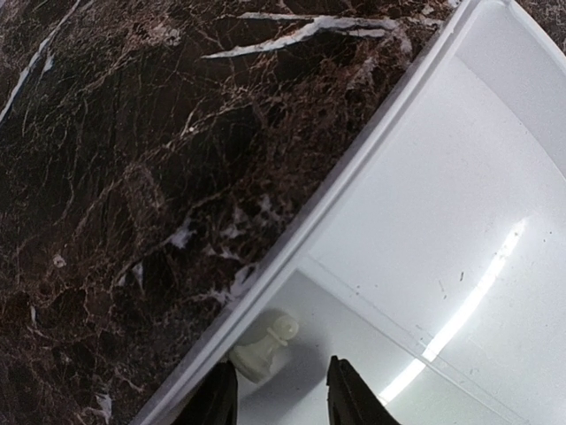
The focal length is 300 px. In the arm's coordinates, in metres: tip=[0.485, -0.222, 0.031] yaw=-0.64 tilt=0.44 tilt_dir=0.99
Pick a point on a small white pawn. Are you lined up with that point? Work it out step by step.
Small white pawn: at (252, 359)
Spot straight below the gripper: (283, 364)
Error right in the picture: about -0.012 m
Error up in the picture: about 0.002 m
Picture right, in the arm's axes = (cos(yaw), sin(yaw)) = (cos(-0.64), sin(-0.64)) = (0.802, -0.597)
Picture up, in the arm's axes = (-sin(yaw), cos(yaw)) = (0.597, 0.802)
Move = error right * picture right + error up * picture up = -0.012 * (0.802, -0.597) + 0.002 * (0.597, 0.802) = (-0.008, 0.009) m
Goal = tip + move = (0.485, -0.222) + (-0.008, 0.009) = (0.477, -0.213) m
Distance to move = sqrt((-0.008)^2 + 0.009^2) = 0.012 m
Lined up (within 0.02 m)? 0.012 < 0.02, so yes
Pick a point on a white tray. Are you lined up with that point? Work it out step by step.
White tray: at (419, 272)
Spot straight below the gripper: (283, 364)
Error right in the picture: about 0.048 m
Error up in the picture: about 0.032 m
Picture right, in the arm's axes = (cos(yaw), sin(yaw)) = (cos(-0.64), sin(-0.64)) = (0.802, -0.597)
Picture up, in the arm's axes = (-sin(yaw), cos(yaw)) = (0.597, 0.802)
Move = error right * picture right + error up * picture up = 0.048 * (0.802, -0.597) + 0.032 * (0.597, 0.802) = (0.058, -0.003) m
Goal = tip + move = (0.485, -0.222) + (0.058, -0.003) = (0.543, -0.225) m
Distance to move = sqrt(0.058^2 + (-0.003)^2) = 0.058 m
Lined up (within 0.02 m)? 0.058 >= 0.02, so no
